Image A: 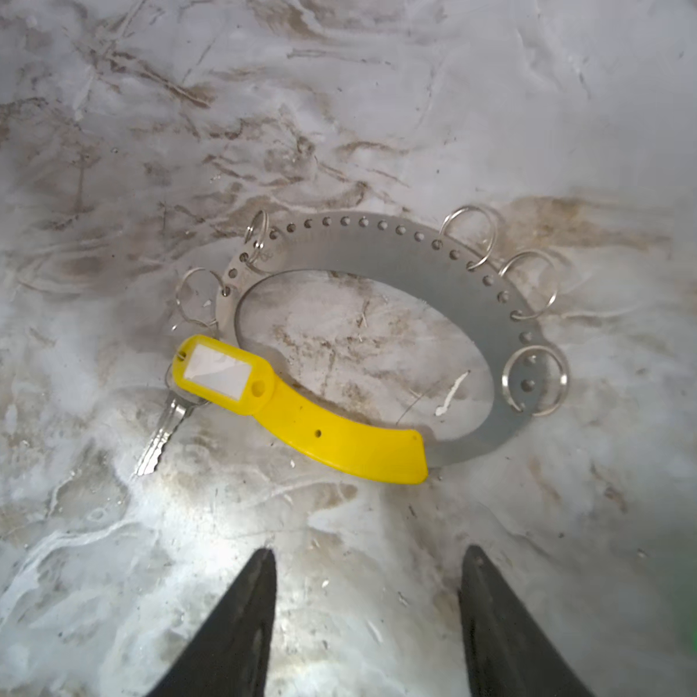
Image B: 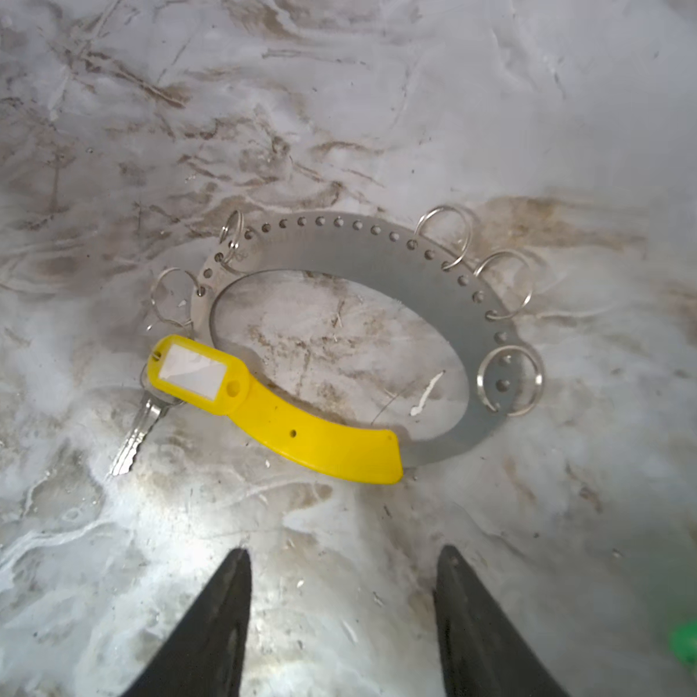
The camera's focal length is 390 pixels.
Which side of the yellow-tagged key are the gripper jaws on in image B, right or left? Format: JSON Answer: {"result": "right"}
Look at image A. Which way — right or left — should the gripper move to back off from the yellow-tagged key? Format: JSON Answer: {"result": "right"}
